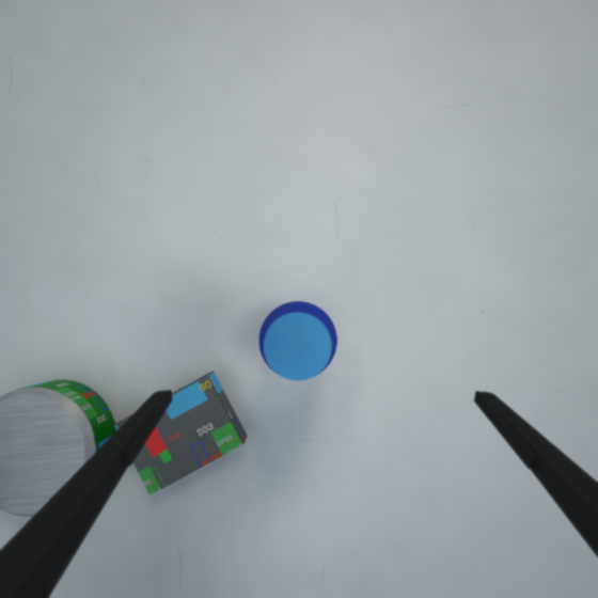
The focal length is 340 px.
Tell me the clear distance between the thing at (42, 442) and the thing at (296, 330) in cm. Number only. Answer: 13
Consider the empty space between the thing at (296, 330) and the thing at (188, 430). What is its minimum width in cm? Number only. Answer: 5
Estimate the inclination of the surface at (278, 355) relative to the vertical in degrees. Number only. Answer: 90
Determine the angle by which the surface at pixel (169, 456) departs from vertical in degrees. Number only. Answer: 90
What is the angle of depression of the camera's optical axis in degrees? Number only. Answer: 87
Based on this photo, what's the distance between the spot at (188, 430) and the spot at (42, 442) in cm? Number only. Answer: 9
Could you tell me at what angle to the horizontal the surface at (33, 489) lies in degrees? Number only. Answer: 0
